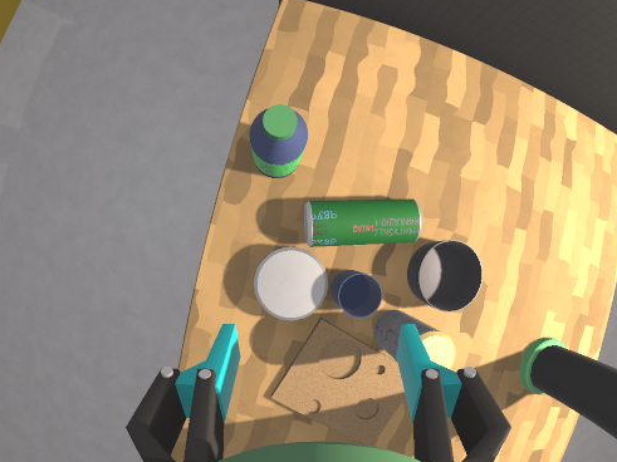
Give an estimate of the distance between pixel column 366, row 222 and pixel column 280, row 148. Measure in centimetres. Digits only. 13.4
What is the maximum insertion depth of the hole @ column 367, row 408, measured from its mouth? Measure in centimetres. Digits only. 0.5
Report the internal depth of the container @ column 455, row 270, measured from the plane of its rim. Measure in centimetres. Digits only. 4.5
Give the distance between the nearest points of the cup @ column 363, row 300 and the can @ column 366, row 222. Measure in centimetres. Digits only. 3.1
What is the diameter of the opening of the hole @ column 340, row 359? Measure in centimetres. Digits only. 5.4
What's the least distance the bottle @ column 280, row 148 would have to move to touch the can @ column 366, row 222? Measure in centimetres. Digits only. 4.1
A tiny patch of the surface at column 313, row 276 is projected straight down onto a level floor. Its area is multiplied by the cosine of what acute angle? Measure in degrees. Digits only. 0
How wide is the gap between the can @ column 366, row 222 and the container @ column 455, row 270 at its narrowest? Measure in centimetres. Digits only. 1.6
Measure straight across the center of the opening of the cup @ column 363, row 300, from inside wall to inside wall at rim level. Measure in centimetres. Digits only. 4.7
